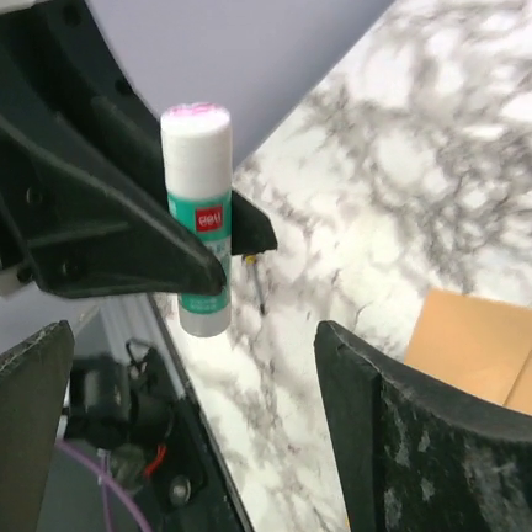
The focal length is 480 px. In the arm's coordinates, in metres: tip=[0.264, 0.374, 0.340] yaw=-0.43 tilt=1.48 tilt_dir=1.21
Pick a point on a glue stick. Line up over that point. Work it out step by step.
Glue stick: at (195, 129)
Where the gripper would land: (475, 480)
Offset right in the image ≈ 0.034 m (as if seen from straight overhead; perspective puts the point's pixel left of the landing spot)
Offset up in the image ≈ 0.034 m
Image right, in the arm's axes = (cos(yaw), sin(yaw)) = (cos(-0.43), sin(-0.43)) = (0.909, -0.417)
Image up, in the arm's axes = (-sin(yaw), cos(yaw)) = (0.417, 0.909)
Move = offset right × image right + offset up × image up = 0.034 × (0.909, -0.417) + 0.034 × (0.417, 0.909) = (0.045, 0.017) m
Target = tip + move = (0.264, 0.374) + (0.045, 0.017) = (0.309, 0.391) m
Distance to move = √(0.045² + 0.017²) = 0.048 m
Lined up already (within 0.02 m)? 0.048 ≥ 0.02, so no
